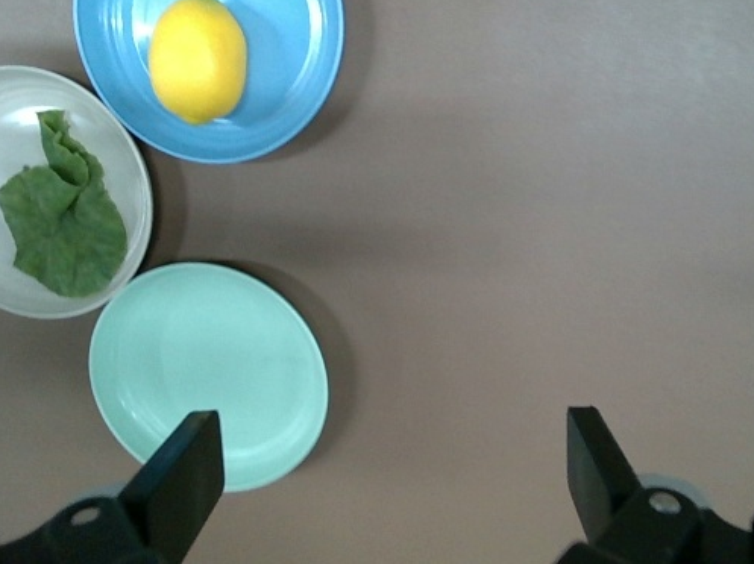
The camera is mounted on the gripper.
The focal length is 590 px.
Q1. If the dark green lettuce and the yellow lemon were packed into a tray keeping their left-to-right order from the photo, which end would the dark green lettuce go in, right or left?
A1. left

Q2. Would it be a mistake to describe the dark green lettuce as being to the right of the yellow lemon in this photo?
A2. yes

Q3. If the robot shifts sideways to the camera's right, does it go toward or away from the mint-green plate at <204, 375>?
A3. away from

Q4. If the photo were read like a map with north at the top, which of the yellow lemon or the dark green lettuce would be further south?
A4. the dark green lettuce

